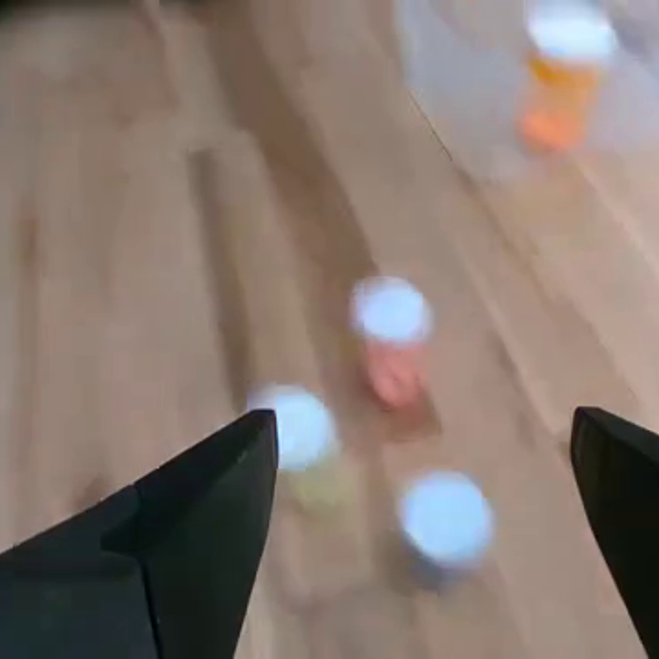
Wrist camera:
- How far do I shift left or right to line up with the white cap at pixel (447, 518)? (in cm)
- Right: 0.9 centimetres.
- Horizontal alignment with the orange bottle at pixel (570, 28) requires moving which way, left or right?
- Right.
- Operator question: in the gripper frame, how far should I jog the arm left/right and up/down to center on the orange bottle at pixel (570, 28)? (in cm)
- Right: 8.6 centimetres, up: 9.4 centimetres.
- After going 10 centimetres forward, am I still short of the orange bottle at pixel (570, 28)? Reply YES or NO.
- YES.
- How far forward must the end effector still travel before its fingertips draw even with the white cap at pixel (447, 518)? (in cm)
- 5.0 centimetres.
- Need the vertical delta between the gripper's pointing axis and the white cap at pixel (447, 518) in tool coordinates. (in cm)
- Down: 6.0 centimetres.
